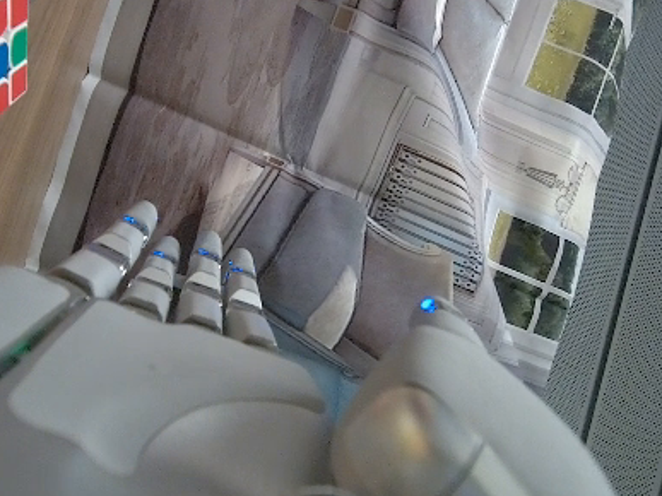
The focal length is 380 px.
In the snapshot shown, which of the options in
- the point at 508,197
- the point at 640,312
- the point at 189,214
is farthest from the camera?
the point at 640,312

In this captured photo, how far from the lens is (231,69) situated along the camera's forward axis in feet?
1.50

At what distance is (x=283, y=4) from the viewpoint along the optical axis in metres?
0.46

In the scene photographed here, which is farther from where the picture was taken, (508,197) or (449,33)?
(508,197)

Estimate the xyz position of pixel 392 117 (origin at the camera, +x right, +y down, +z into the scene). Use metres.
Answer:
(0.074, -0.158, 0.512)

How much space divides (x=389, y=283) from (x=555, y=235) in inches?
14.15

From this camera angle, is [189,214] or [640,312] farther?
[640,312]

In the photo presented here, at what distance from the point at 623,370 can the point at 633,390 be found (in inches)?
2.17

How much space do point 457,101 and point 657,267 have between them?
3.553 feet

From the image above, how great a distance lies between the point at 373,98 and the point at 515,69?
334mm

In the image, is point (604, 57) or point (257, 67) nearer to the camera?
point (257, 67)

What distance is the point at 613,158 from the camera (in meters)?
1.46

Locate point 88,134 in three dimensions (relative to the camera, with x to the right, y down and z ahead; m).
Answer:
(-0.300, -0.130, 0.415)

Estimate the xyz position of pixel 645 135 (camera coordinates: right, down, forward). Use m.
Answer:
(0.996, -0.343, 1.460)

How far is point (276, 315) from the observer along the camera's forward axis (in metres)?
0.52

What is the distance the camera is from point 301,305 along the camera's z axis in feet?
1.70

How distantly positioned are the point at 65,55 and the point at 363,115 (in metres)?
0.35

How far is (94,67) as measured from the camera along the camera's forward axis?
0.41m

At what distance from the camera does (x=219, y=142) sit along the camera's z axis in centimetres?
46.6

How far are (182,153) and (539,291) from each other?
642mm

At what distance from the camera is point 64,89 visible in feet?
1.20

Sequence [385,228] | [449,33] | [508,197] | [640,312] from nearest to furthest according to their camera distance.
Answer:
[385,228] < [449,33] < [508,197] < [640,312]

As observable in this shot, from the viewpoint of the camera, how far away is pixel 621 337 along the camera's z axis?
4.452 ft
